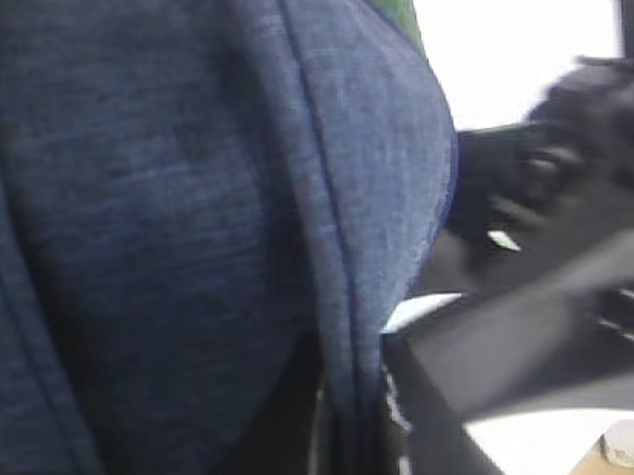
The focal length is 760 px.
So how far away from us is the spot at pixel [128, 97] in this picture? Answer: 107 millimeters
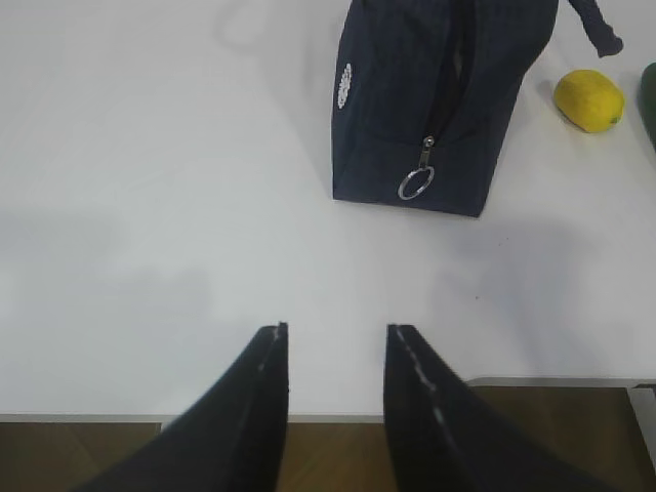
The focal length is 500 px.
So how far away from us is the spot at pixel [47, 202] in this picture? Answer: 334 millimeters
